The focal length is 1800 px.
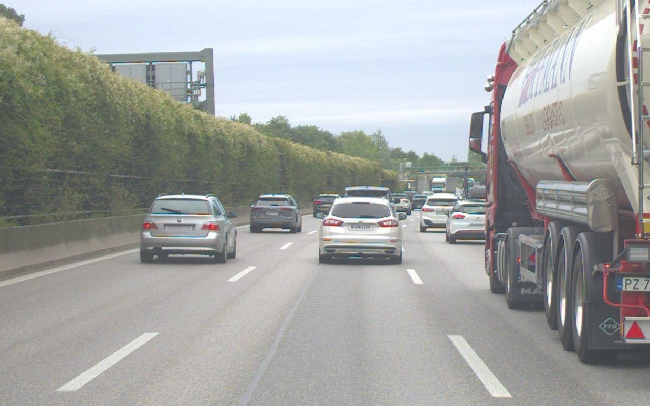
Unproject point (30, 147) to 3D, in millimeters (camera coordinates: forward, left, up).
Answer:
(35599, 5794, 1096)

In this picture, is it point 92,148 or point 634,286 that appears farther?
point 92,148

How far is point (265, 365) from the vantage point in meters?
15.8

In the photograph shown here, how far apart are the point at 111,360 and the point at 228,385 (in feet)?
7.71

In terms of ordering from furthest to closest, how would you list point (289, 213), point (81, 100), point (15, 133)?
point (289, 213) > point (81, 100) > point (15, 133)

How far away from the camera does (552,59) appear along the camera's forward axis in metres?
21.8

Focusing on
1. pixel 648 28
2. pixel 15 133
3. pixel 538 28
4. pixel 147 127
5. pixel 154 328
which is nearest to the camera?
pixel 648 28

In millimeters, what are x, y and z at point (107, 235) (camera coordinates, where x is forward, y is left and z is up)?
(42449, 5113, -771)

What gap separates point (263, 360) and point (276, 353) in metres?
0.76

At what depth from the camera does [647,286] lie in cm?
1293

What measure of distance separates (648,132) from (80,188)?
28370 mm

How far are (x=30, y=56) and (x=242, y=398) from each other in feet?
72.9

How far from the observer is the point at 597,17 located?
1792 centimetres

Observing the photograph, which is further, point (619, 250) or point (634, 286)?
point (619, 250)

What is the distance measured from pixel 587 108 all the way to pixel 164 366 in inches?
184

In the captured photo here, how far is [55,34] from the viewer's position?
3904 cm

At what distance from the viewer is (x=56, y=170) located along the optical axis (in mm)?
38392

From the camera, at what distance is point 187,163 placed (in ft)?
201

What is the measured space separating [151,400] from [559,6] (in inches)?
344

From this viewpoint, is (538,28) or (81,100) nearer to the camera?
(538,28)

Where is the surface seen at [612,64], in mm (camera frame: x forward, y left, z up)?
(14467, -2322, 1115)

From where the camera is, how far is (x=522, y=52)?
26215 mm

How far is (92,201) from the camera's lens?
41.5 meters
